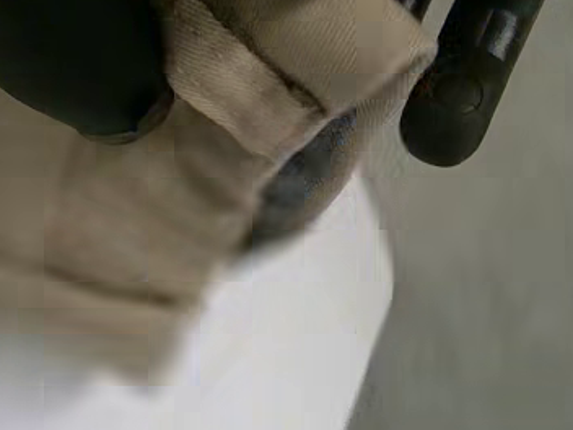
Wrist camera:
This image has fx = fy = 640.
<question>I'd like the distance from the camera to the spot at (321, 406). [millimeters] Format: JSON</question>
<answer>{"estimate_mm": 457}</answer>
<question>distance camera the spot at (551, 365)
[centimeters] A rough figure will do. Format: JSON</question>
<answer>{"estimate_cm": 72}</answer>
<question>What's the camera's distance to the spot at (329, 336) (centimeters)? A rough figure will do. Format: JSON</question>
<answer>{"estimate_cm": 50}</answer>
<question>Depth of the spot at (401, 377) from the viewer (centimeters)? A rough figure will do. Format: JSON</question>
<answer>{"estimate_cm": 79}</answer>
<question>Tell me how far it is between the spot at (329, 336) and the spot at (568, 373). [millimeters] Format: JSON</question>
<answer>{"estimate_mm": 354}</answer>
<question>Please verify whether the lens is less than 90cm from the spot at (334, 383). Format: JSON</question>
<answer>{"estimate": true}</answer>
